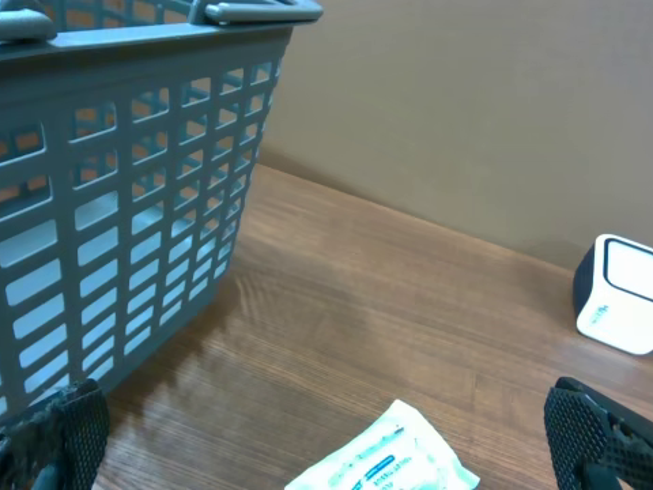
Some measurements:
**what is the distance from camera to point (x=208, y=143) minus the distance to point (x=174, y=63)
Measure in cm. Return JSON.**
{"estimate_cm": 6.9}

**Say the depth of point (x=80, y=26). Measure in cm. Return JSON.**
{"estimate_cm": 42.5}

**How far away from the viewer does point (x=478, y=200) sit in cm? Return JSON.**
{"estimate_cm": 64.6}

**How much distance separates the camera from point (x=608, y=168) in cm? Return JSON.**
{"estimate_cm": 56.8}

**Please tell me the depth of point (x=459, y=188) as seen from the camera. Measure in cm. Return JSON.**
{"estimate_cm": 64.7}

